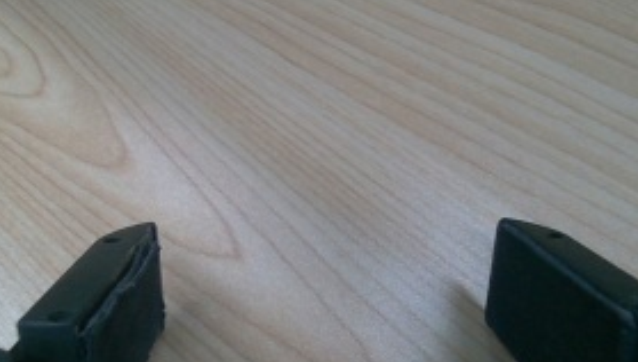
**Question:** Find the distance between pixel [508, 260] and the camera. (Unit: millimeters) A rough figure will do. Digits only.
**Answer:** 86

**Question:** Let me know the depth of pixel [435, 266]. (Unit: millimeters) A rough figure will do. Digits only.
**Answer:** 113

**Question:** Which is closest to the camera between pixel [316, 260] and pixel [348, 79]?
**Answer:** pixel [316, 260]

**Question:** For this image, is the camera closer to pixel [241, 17] or not, when compared with pixel [49, 138]? (yes/no)
**Answer:** No.

